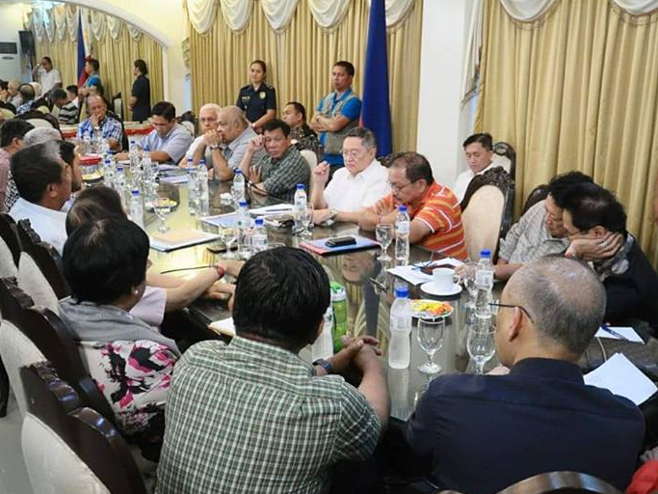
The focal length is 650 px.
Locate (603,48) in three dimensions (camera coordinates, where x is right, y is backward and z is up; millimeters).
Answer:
(1705, -4028, 1229)

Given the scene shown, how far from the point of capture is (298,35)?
6.70 meters

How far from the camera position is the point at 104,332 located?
164cm

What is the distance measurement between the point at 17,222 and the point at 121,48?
9352 mm

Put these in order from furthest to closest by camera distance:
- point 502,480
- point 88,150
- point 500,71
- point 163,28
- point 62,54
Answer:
point 62,54
point 163,28
point 88,150
point 500,71
point 502,480

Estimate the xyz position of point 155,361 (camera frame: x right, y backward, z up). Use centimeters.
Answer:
(-44, -163, -29)

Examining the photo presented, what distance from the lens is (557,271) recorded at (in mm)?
1343

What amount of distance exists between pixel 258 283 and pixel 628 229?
10.9ft

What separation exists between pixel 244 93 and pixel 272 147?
3.29 m

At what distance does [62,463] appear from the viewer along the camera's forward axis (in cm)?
104

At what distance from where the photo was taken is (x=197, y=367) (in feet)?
4.10

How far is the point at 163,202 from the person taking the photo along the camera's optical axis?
153 inches

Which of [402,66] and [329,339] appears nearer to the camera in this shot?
[329,339]

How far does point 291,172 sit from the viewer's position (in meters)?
4.11

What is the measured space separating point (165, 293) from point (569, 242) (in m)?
1.52

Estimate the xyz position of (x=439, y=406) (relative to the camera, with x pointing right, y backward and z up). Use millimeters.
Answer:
(212, -1237, -306)

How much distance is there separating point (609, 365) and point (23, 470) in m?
2.16

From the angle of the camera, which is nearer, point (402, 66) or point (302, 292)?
point (302, 292)

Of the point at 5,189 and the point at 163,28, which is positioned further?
the point at 163,28

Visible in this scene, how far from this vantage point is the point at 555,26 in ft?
14.0

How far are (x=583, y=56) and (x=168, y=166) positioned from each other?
3.22m

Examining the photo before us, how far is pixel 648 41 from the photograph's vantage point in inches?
150

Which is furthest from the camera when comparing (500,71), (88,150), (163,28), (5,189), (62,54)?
(62,54)
